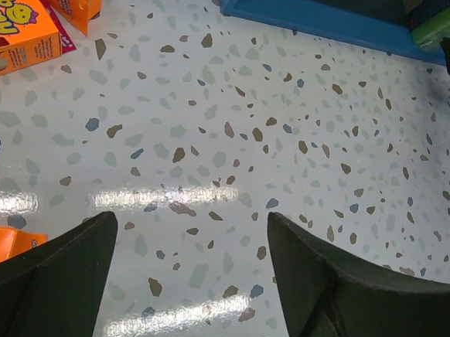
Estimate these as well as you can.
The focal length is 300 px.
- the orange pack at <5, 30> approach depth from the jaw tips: 18.1 cm
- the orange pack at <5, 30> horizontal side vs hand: left
